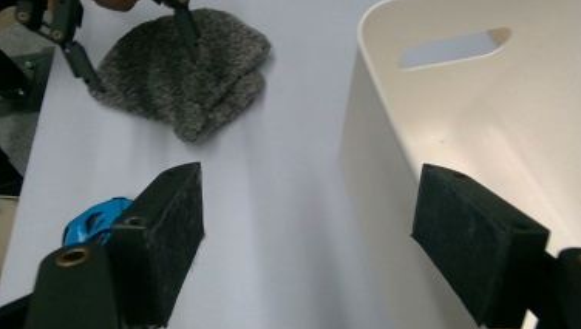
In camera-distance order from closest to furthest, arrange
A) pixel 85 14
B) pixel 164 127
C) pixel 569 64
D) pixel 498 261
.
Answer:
pixel 498 261 → pixel 569 64 → pixel 164 127 → pixel 85 14

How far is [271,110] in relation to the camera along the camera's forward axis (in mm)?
341

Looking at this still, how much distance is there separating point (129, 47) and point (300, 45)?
186 millimetres

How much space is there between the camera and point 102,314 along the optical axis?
4.9cm

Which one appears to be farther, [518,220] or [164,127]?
[164,127]

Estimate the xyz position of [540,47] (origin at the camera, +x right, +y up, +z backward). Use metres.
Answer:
(0.186, 0.088, -0.255)

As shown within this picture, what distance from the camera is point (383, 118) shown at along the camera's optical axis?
166 millimetres

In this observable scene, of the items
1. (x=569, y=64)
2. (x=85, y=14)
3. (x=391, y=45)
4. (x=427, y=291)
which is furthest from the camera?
(x=85, y=14)

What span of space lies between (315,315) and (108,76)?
295mm

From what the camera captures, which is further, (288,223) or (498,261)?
(288,223)

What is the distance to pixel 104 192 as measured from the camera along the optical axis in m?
0.30

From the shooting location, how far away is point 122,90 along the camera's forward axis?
322mm

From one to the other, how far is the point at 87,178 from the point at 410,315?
0.29 metres

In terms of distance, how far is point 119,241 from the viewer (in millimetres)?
64

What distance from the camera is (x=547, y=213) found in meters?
0.28

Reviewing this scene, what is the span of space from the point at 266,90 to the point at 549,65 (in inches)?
9.47

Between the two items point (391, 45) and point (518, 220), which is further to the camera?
point (391, 45)

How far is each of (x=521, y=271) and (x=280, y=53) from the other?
35.0 centimetres

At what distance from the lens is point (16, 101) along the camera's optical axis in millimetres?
1170

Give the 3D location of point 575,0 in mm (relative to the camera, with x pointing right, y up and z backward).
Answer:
(188, 108, -227)

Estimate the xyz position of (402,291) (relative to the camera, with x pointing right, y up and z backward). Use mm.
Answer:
(68, -77, -207)

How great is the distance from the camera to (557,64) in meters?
0.26

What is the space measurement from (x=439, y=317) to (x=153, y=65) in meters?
0.30
